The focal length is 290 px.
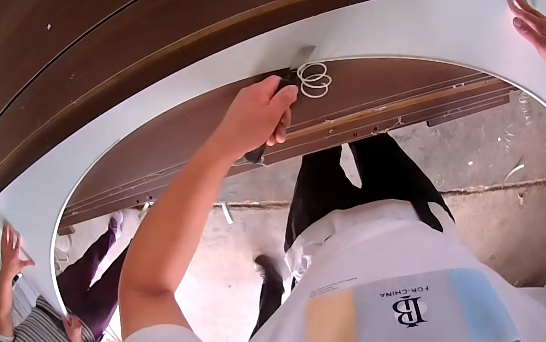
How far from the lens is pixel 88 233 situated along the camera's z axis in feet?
5.444

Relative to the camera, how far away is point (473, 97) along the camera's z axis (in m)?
0.480

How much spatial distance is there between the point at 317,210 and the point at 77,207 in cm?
59.2

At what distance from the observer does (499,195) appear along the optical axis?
150.9cm

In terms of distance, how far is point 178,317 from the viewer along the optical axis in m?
0.332

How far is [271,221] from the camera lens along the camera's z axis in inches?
61.58

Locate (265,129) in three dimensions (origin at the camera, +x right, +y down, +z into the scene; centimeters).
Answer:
(-1.1, -5.5, 37.6)

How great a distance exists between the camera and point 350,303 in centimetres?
24.4

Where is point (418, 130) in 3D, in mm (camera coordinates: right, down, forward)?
(772, -212, 1364)

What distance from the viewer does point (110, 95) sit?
0.448 meters

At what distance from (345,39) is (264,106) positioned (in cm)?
16.3

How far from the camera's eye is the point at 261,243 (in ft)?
5.461

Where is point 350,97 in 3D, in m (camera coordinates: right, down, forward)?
(0.126, -0.119, 0.443)

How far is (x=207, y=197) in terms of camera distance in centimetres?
37.4

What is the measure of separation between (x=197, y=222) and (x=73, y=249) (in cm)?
220.0

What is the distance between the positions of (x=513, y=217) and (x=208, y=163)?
224.8 cm
